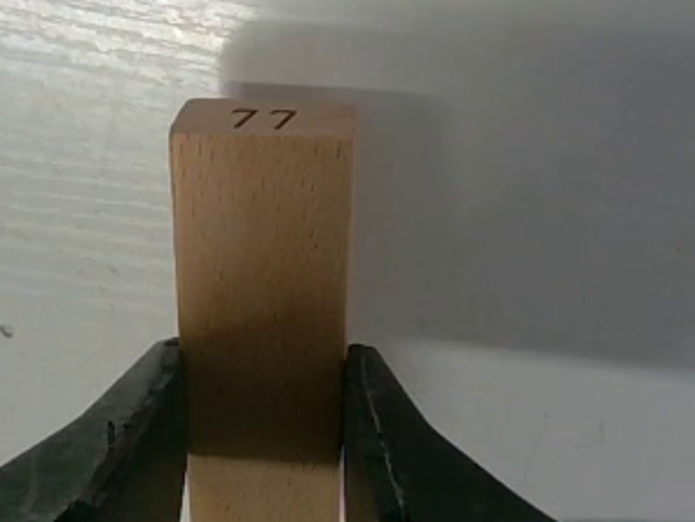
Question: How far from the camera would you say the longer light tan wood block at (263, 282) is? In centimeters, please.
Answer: around 12.7 cm

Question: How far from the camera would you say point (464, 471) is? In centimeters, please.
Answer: around 9.4 cm

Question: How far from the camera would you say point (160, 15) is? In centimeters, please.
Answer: around 13.5 cm

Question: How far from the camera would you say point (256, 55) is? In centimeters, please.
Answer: around 13.6 cm

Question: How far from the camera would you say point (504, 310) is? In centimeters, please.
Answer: around 15.6 cm

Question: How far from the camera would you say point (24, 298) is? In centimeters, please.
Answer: around 16.6 cm

